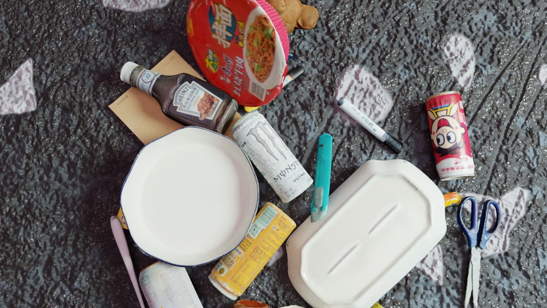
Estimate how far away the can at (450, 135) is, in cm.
61.5
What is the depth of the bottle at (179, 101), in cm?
64.1
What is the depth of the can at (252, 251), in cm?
59.5
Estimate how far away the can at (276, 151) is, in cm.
61.4
